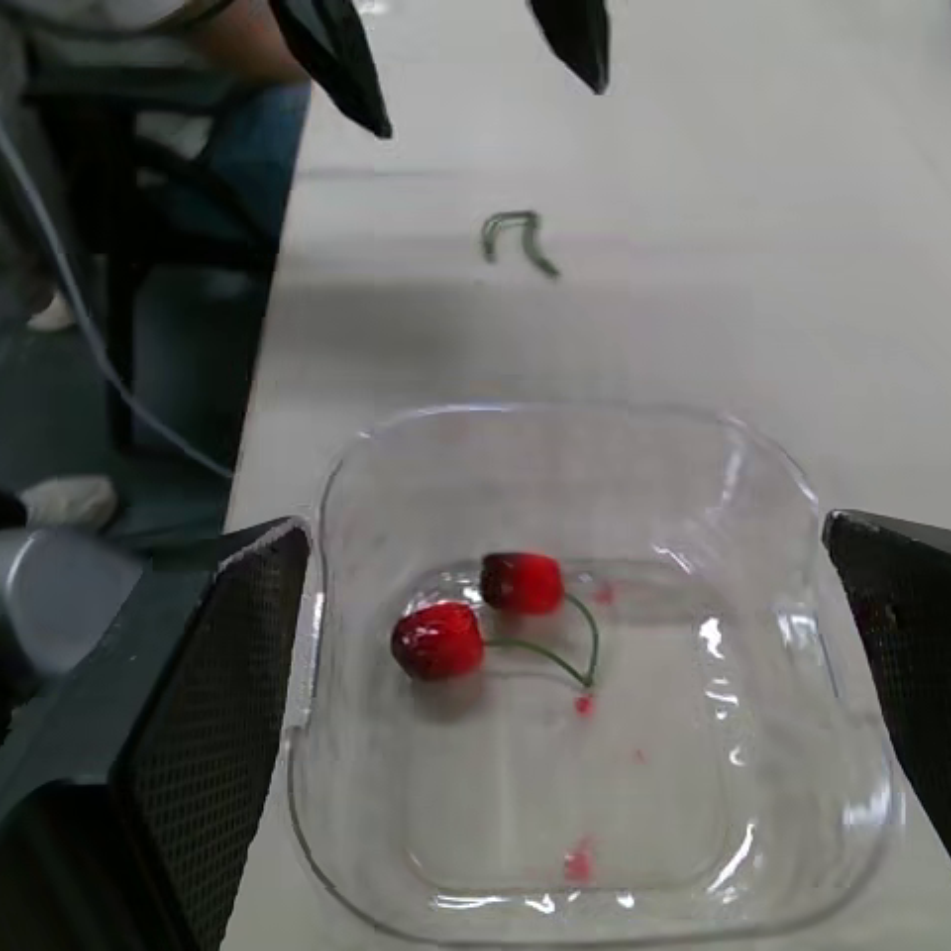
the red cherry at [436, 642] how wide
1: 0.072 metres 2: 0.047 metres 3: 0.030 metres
3: 0.030 metres
